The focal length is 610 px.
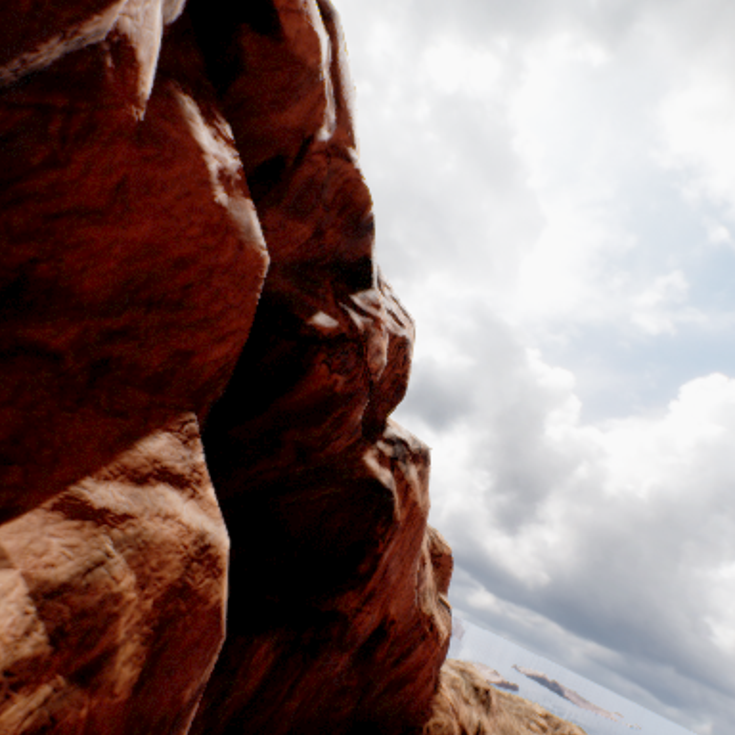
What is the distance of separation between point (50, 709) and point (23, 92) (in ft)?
11.1

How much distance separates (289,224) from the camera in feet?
28.1

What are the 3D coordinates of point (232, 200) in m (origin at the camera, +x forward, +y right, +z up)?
(5.71, -1.13, 1.42)

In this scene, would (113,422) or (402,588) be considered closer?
(113,422)

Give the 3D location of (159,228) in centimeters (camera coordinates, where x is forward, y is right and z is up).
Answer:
(503, -154, 102)

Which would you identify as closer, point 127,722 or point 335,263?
point 127,722

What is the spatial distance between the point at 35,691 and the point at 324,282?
7018mm

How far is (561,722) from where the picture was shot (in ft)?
64.9

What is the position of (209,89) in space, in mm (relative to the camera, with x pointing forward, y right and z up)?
(5651, -1281, 2317)

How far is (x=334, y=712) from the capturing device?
11.1 metres

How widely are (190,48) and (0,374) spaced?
9.97 feet

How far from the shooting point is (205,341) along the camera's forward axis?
19.7 ft

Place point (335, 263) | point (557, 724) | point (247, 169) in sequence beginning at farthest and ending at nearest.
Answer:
point (557, 724) → point (335, 263) → point (247, 169)

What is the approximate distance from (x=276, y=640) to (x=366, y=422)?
394 cm

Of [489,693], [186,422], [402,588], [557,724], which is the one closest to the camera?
[186,422]

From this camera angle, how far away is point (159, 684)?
459cm

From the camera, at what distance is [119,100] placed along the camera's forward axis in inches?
167

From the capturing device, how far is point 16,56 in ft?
10.3

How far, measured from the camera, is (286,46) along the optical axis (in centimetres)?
674

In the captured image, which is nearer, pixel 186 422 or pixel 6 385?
pixel 6 385

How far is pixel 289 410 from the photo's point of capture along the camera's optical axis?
8894 millimetres

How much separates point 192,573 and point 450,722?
11.2 meters

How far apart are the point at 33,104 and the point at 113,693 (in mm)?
3564
